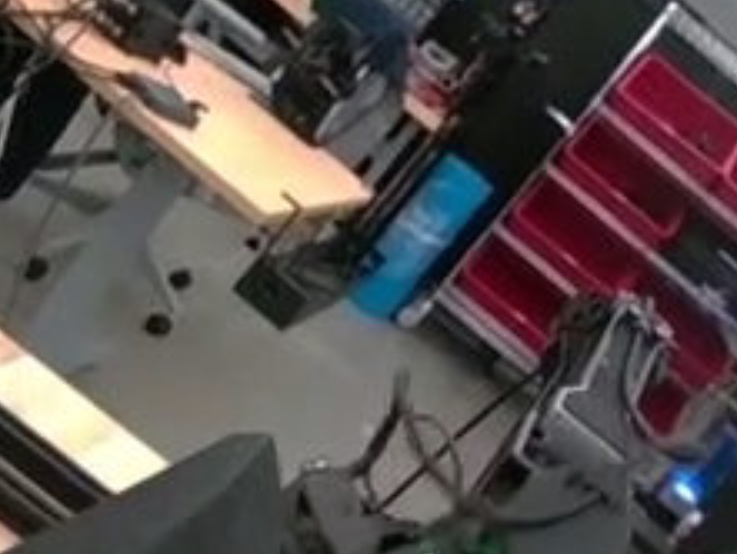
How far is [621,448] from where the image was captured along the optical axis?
1.998 feet

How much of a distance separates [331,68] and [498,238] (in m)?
2.12

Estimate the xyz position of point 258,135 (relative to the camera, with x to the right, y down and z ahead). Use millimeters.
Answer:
(-224, -303, 2397)

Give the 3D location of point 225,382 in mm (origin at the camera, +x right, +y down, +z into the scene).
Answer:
(-410, 313, 3326)

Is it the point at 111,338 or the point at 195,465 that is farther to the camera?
the point at 111,338

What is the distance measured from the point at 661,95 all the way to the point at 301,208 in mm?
3067

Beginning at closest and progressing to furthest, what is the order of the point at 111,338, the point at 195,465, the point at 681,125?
the point at 195,465
the point at 111,338
the point at 681,125

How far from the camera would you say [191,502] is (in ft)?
0.30

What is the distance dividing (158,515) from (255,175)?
2.06 metres

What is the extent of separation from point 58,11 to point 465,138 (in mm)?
3007

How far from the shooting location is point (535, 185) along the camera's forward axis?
474.8cm

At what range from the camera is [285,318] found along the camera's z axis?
7.007ft

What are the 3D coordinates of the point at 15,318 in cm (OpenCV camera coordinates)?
(-86.2, 10.6, 287.6)

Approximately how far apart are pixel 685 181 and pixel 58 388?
4134mm

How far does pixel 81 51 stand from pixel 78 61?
0.05 meters

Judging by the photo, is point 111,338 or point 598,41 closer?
point 111,338

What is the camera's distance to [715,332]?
4.51 m

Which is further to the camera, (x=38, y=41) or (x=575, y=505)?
(x=38, y=41)

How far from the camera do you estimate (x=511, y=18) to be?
493.3 cm

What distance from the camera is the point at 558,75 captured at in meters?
4.91

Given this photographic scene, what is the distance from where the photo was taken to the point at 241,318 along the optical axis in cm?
377.4

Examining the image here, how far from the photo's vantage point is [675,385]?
449.3cm

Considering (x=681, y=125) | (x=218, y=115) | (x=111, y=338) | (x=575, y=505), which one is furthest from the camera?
(x=681, y=125)
